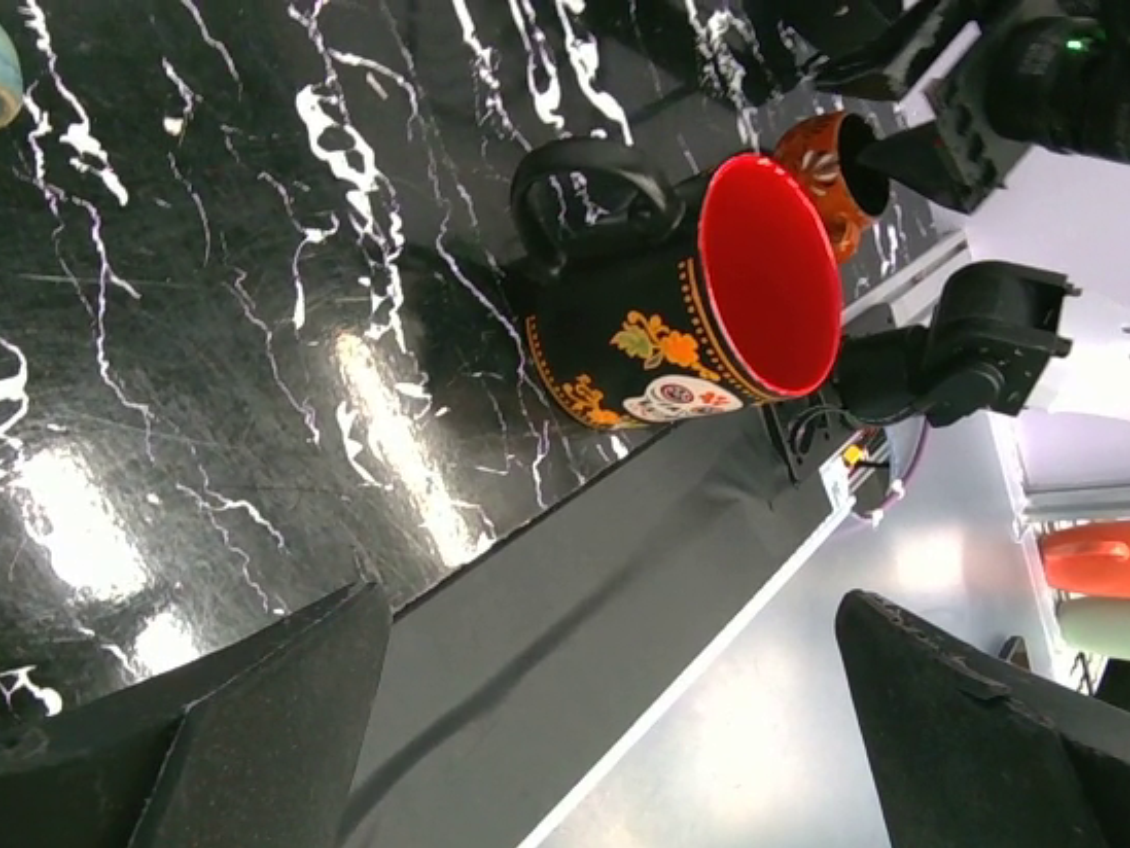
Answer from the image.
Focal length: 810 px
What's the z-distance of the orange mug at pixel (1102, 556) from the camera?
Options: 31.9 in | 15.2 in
31.9 in

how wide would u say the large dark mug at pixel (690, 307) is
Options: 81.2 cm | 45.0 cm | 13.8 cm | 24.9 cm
13.8 cm

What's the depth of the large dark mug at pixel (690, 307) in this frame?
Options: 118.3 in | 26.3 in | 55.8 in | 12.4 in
12.4 in

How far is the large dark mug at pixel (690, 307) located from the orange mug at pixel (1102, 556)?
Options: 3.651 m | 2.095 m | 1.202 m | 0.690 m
0.690 m

